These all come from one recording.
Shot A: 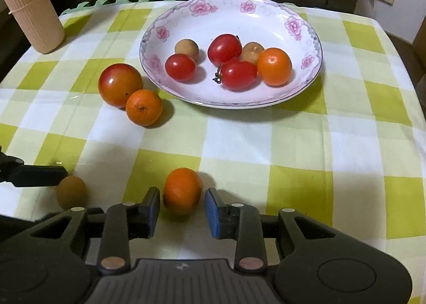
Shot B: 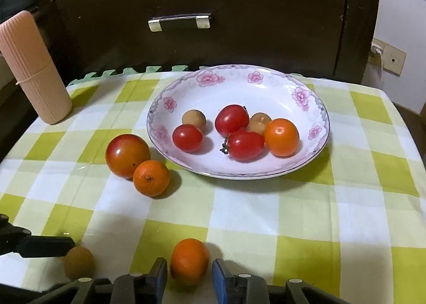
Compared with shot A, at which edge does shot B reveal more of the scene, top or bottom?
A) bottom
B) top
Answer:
B
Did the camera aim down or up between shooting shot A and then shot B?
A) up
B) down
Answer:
A
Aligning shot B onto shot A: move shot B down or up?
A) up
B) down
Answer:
A
